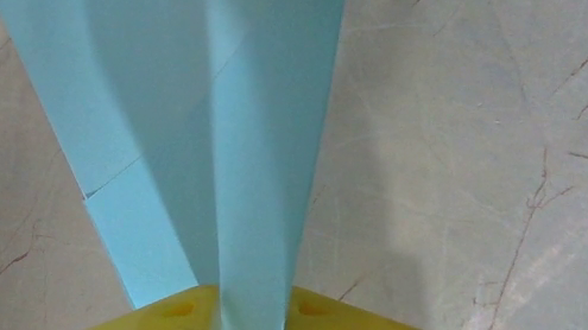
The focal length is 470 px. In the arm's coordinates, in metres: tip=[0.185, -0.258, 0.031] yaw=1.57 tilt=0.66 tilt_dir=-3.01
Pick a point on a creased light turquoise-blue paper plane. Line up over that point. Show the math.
Creased light turquoise-blue paper plane: pixel (212, 86)
Spot straight below the gripper: (244, 310)
Error right in the image ≈ -0.006 m
Error up in the image ≈ 0.046 m
Image right, in the arm's axes = (cos(yaw), sin(yaw)) = (cos(1.57), sin(1.57)) = (0.001, 1.000)
Image up, in the arm's axes = (-sin(yaw), cos(yaw)) = (-1.000, 0.001)
Move = error right * image right + error up * image up = -0.006 * (0.001, 1.000) + 0.046 * (-1.000, 0.001) = (-0.046, -0.006) m
New position = tip + move = (0.185, -0.258) + (-0.046, -0.006) = (0.139, -0.264) m
Length of the move = sqrt((-0.046)^2 + (-0.006)^2) = 0.046 m
Lined up already (within 0.02 m)? 0.046 >= 0.02, so no
